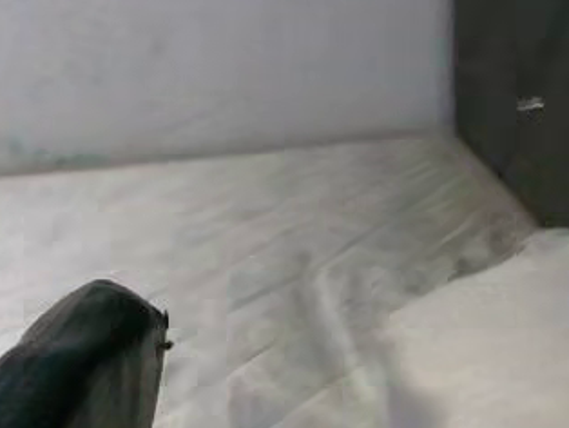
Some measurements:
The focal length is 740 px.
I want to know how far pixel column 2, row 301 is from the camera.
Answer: 97.4 centimeters.
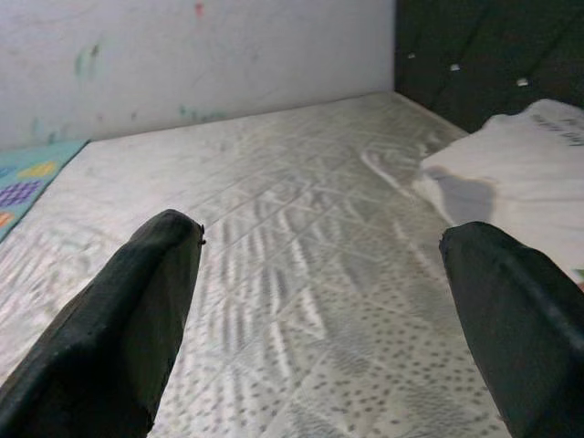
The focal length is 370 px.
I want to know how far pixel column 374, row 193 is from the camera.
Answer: 85.1 centimeters.
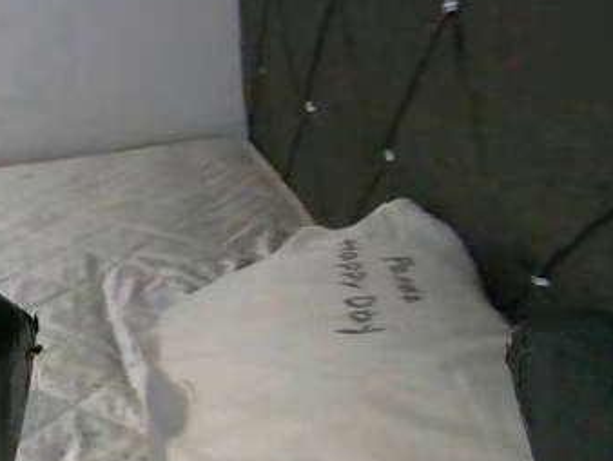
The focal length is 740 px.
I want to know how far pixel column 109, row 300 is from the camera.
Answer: 91.0 centimeters.
